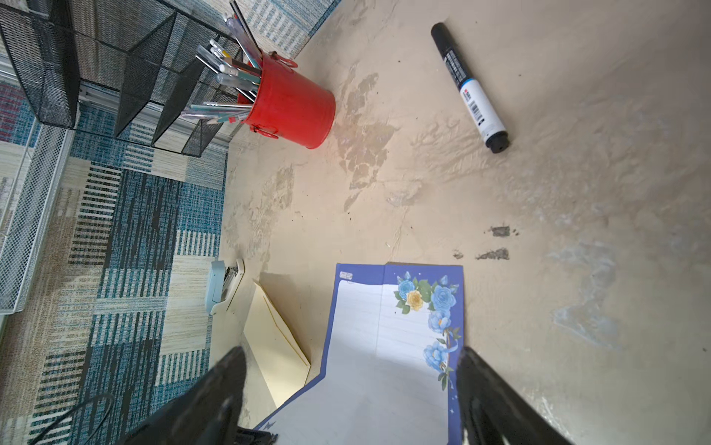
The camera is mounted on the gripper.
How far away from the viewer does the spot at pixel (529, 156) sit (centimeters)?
19.6cm
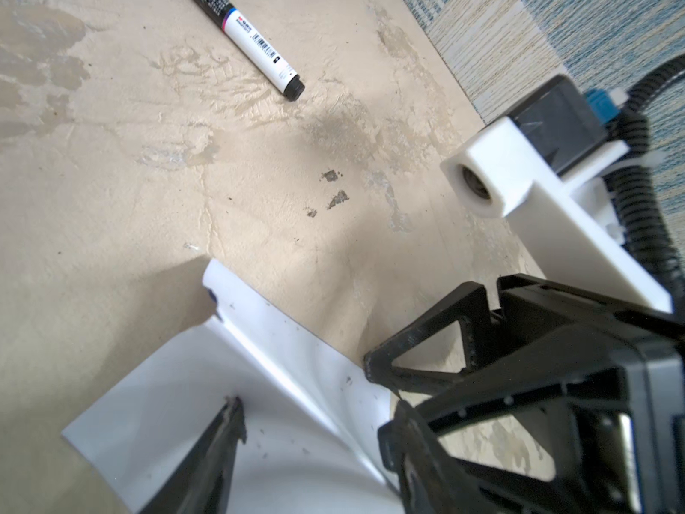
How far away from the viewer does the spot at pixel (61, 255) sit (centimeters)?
10.1cm
